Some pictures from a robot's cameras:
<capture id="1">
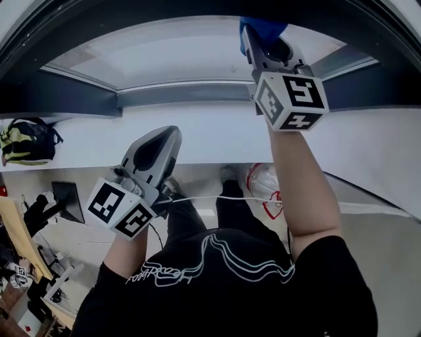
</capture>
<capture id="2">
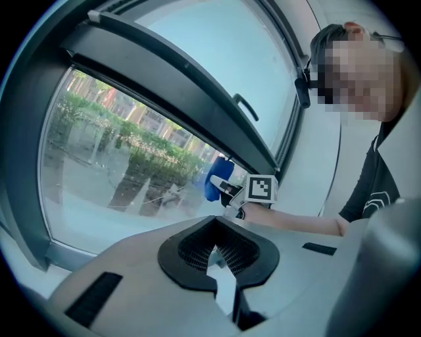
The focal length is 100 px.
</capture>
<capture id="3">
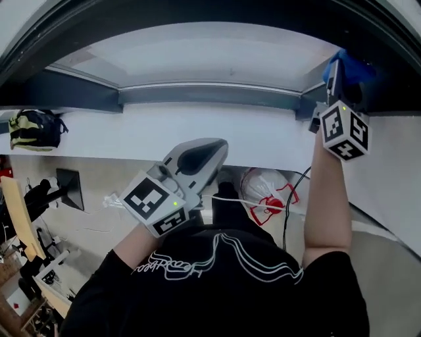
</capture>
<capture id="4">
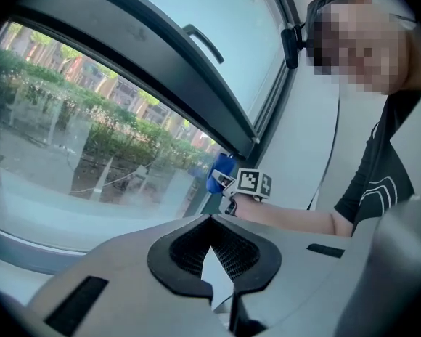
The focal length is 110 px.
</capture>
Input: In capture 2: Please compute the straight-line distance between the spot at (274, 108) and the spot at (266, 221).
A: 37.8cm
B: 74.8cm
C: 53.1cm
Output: C
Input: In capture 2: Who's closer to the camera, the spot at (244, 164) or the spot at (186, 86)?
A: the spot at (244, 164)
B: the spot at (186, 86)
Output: B
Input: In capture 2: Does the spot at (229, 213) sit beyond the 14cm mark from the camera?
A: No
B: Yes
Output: B
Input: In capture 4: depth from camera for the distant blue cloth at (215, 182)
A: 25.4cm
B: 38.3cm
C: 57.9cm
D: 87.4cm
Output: B
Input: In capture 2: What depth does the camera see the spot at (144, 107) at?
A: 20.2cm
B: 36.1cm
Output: A
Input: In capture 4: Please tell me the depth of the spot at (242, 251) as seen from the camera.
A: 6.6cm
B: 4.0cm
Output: A
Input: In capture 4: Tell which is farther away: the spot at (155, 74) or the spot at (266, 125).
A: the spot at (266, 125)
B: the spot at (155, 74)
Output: A
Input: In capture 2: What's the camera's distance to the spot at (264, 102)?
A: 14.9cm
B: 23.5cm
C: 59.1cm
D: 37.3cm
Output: D
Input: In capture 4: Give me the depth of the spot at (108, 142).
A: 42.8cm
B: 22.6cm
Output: B
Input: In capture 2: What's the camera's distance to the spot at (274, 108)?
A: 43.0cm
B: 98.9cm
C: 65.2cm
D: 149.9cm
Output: A
